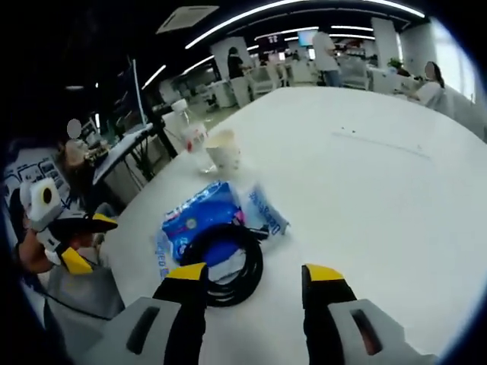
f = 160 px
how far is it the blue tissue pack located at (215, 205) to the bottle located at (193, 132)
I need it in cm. Roughly 16.6 cm.
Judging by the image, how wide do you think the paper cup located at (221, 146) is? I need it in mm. 54 mm
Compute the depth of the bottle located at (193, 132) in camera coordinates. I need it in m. Roughly 0.301 m.
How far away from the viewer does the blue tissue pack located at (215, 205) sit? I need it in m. That's 0.242 m.
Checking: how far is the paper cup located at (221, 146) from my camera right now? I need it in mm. Its depth is about 269 mm.
